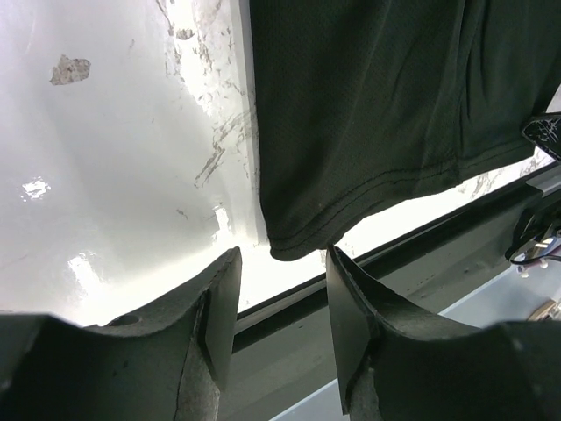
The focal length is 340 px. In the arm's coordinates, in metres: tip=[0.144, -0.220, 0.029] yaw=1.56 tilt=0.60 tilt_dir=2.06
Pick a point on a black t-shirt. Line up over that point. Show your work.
Black t-shirt: at (390, 101)
Spot straight below the gripper: (257, 227)
Offset right in the picture: about 0.066 m
Offset up in the picture: about 0.052 m
Picture right, in the arm's axes = (cos(yaw), sin(yaw)) = (cos(1.56), sin(1.56)) = (0.011, 1.000)
Picture up, in the arm's axes = (-sin(yaw), cos(yaw)) = (-1.000, 0.011)
Move = offset right * picture right + offset up * picture up = 0.066 * (0.011, 1.000) + 0.052 * (-1.000, 0.011) = (-0.051, 0.067) m
Target = tip + move = (0.144, -0.220) + (-0.051, 0.067) = (0.093, -0.153) m
Distance to move = sqrt((-0.051)^2 + 0.067^2) = 0.084 m
Lined up before the move (within 0.02 m)? 0.084 >= 0.02, so no
